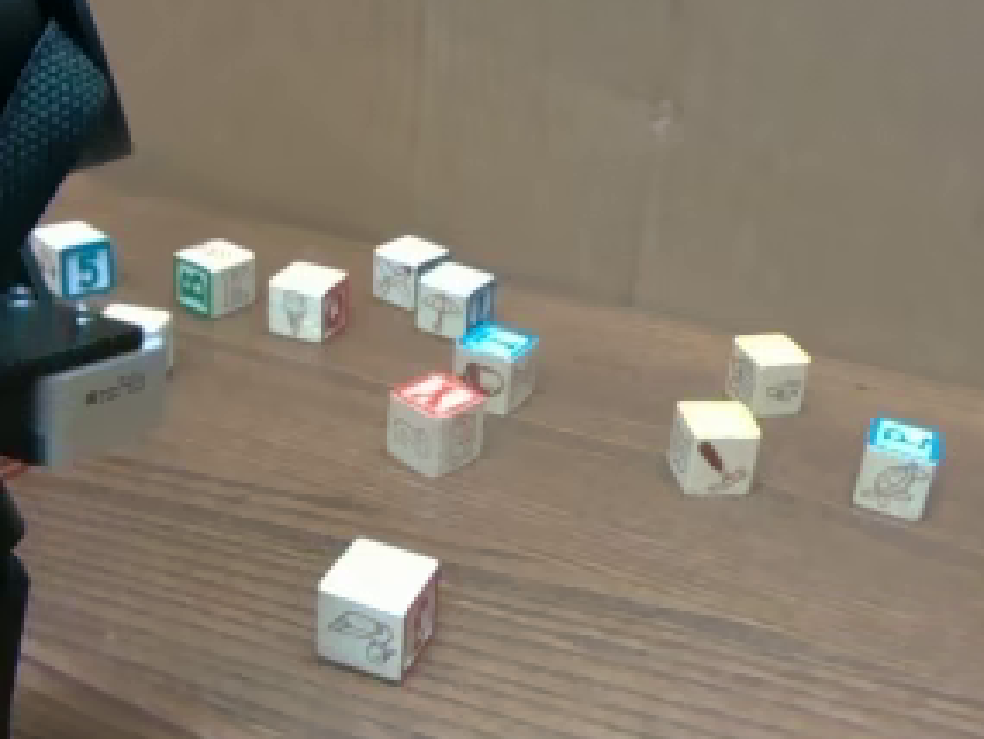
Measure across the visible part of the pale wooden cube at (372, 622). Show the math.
Physical size ≈ 4.0 cm
Edge pixels: (359, 669), (394, 546)
Apparent size = √((394 - 359)² + (669 - 546)²) = 128 px
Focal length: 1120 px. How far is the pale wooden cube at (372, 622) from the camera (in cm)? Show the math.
Depth = focal length · physical size / apparent size = 1120 · 4.0 / 128 = 35.0 cm
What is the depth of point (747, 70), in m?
0.590
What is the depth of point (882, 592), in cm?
43.3
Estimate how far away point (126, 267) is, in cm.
63.7
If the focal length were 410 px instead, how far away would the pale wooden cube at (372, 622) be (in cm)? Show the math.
Depth = focal length · physical size / apparent size = 410 · 4.0 / 128 = 12.8 cm
